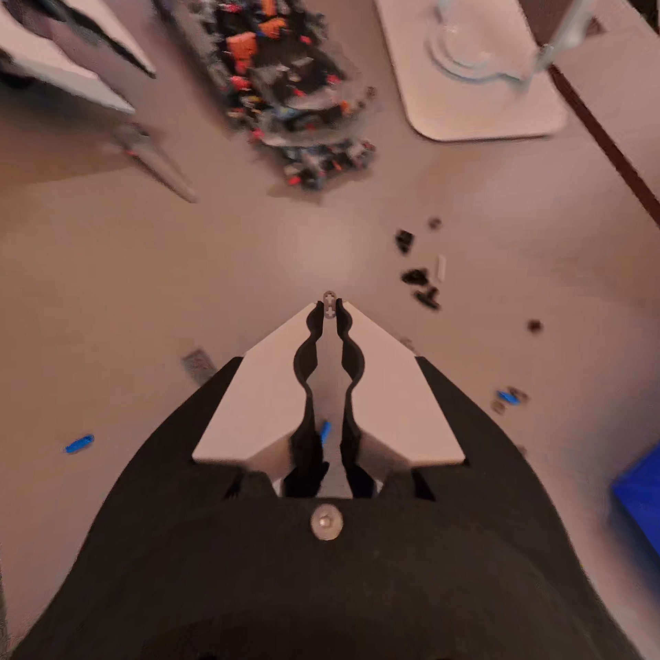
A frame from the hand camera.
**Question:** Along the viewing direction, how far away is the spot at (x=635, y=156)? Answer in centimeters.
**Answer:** 28.9 centimeters.

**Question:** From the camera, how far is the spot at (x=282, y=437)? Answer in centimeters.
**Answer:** 6.8 centimeters.

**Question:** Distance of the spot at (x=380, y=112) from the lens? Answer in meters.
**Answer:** 0.280 meters.

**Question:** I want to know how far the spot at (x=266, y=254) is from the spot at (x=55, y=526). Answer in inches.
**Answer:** 9.1 inches.

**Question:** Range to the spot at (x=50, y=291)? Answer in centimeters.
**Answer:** 21.3 centimeters.

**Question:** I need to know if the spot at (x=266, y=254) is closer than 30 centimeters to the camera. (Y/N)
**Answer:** Y.

